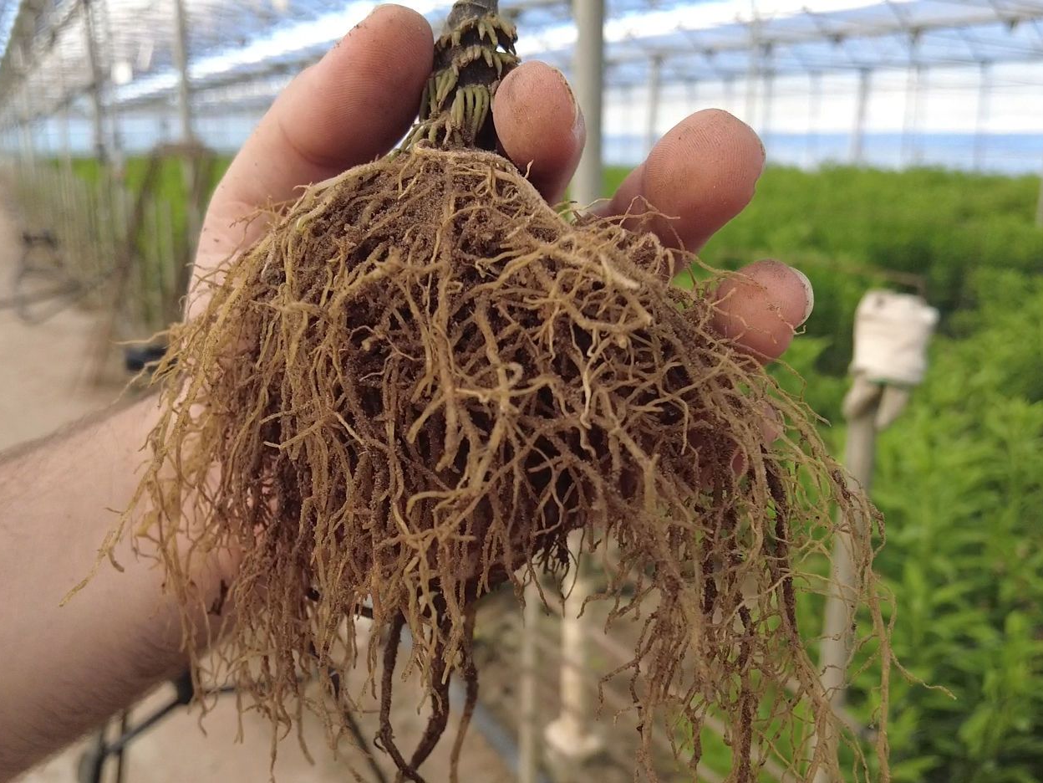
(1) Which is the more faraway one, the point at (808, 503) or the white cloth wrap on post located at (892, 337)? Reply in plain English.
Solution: Looking at the point at (808, 503) and the white cloth wrap on post located at (892, 337), the one further back is the white cloth wrap on post located at (892, 337).
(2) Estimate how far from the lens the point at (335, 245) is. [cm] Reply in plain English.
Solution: The camera's distance to the point at (335, 245) comes out to 72.0 cm.
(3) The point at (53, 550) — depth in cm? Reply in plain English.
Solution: The point at (53, 550) is at a depth of 87.2 cm.
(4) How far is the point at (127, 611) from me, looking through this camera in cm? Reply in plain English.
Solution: In this image, the depth of the point at (127, 611) is roughly 87.5 cm.
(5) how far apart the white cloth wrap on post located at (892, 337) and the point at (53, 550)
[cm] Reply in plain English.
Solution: A string stretched from the white cloth wrap on post located at (892, 337) to the point at (53, 550) would measure 80.7 cm.
